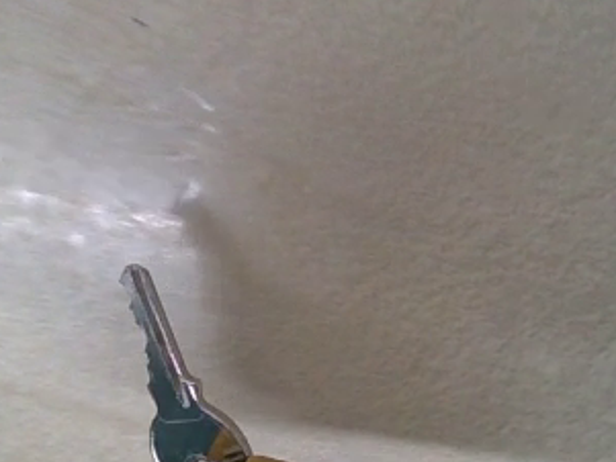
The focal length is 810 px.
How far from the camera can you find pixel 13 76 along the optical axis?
9.2 centimetres

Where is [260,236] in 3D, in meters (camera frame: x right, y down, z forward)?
(-0.006, 0.001, 0.096)

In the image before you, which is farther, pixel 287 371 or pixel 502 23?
pixel 287 371

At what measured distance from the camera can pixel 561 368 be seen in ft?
0.322

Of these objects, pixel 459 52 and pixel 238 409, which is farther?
pixel 238 409

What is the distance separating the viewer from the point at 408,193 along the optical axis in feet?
0.300

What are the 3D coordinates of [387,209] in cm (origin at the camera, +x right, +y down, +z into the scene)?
(0.9, -0.2, 9.3)

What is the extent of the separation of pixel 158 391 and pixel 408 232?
38 mm

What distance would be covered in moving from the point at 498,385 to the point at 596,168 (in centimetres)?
2.9

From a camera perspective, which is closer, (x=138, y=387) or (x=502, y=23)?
(x=502, y=23)

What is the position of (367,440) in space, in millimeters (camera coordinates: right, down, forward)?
(8, 27, 107)

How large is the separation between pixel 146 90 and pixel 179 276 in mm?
24

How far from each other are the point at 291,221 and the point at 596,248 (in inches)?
1.32

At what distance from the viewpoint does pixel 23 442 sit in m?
0.115

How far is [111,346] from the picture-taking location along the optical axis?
0.106 metres

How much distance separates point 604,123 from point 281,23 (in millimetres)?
35

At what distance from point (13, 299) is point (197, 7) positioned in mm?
47

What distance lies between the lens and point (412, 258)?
0.311 feet

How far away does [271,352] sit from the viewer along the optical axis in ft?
0.337

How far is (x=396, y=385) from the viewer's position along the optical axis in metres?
0.102

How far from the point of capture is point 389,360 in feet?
0.332
